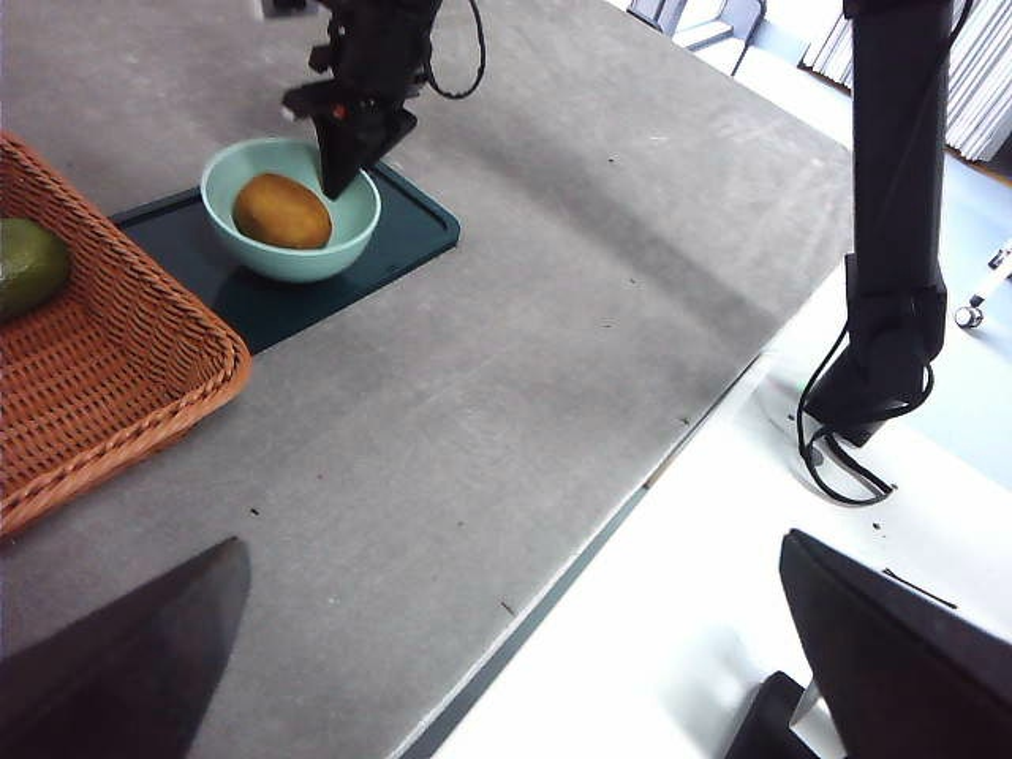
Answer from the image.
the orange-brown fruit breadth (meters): 0.070
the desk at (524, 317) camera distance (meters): 0.595
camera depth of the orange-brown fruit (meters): 0.518
